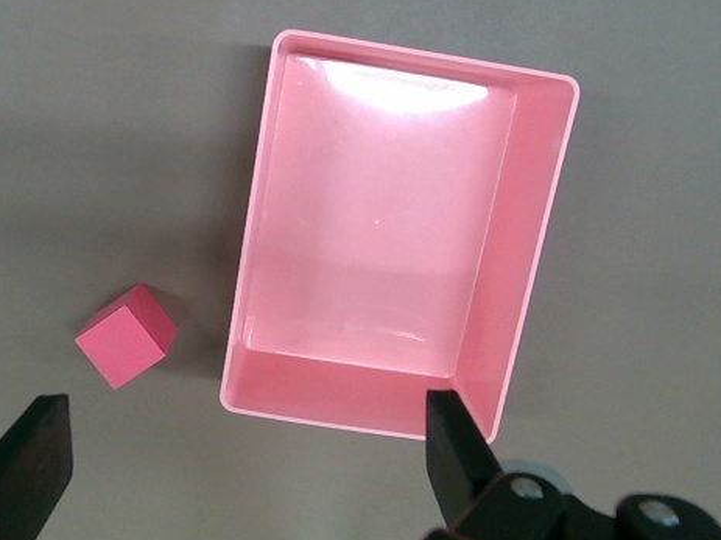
how much left or right till im lined up with the pink tray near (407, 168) Answer: 12.7 centimeters right
In the camera on the hand, the pink tray is how much up or down from the gripper center line? Answer: 2.6 centimeters up
how much further forward from the gripper tips to the pink tray Answer: around 41.3 centimeters
